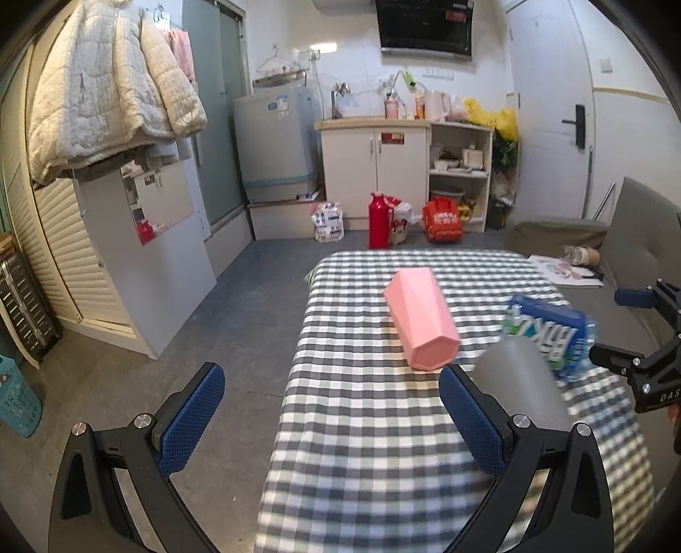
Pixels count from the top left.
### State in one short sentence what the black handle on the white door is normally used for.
It is used to open and close the door.

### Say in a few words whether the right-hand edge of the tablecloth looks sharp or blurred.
Blurred

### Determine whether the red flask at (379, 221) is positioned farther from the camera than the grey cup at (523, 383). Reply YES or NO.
YES

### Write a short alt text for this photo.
Robot gripper over a checked tablecloth in a small room

